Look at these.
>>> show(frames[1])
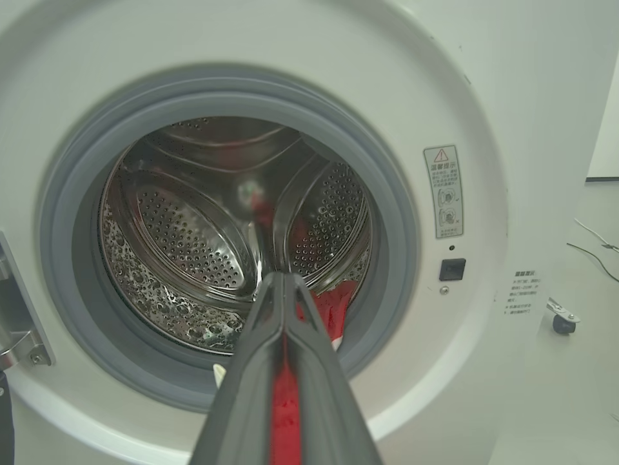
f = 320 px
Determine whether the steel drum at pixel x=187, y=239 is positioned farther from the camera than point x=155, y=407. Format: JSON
{"answer": true}

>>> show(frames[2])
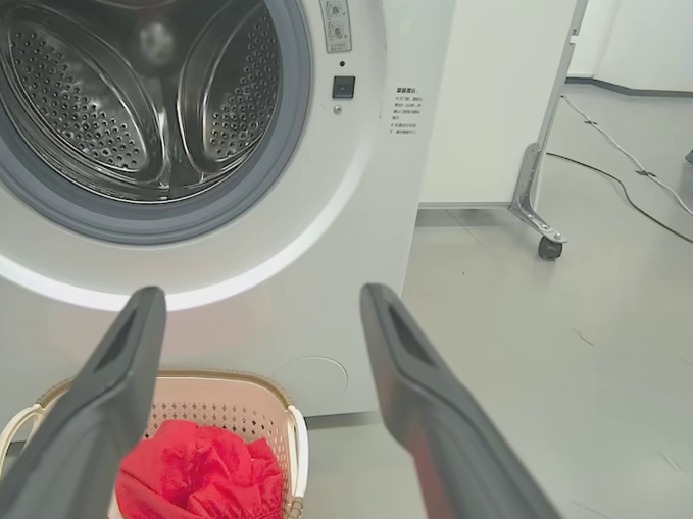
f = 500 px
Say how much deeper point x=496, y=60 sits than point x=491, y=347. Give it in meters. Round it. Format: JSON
{"answer_m": 0.18}

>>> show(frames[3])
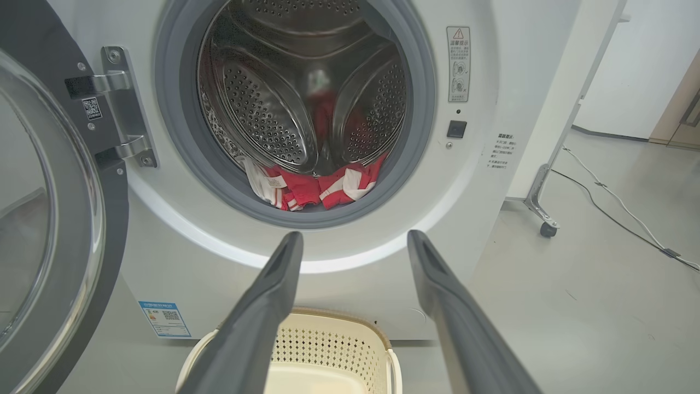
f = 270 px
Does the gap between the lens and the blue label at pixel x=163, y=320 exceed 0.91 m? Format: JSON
{"answer": false}

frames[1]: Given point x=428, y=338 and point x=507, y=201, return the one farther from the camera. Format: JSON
{"answer": "point x=428, y=338"}

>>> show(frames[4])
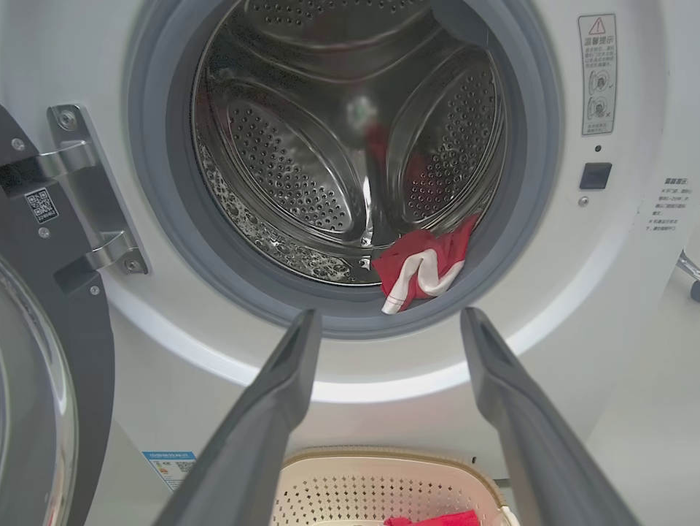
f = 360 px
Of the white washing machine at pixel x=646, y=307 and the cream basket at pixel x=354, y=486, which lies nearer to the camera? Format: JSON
{"answer": "white washing machine"}

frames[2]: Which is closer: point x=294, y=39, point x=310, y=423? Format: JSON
{"answer": "point x=294, y=39"}

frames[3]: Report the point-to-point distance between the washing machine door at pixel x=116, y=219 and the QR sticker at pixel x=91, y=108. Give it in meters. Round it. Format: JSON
{"answer_m": 0.12}

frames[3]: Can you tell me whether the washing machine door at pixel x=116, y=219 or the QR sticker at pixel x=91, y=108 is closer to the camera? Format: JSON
{"answer": "QR sticker"}

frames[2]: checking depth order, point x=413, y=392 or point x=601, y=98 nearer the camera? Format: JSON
{"answer": "point x=413, y=392"}

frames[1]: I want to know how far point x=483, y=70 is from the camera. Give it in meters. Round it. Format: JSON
{"answer_m": 0.21}

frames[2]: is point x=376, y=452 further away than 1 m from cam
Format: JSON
{"answer": false}

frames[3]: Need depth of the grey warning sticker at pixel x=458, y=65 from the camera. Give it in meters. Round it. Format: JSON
{"answer_m": 0.29}

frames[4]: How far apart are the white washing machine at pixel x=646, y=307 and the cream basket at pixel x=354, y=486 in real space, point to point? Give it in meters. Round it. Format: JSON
{"answer_m": 0.37}

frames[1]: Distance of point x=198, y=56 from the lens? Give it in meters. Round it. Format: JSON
{"answer_m": 0.19}

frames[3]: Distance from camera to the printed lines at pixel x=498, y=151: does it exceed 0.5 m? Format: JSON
{"answer": false}

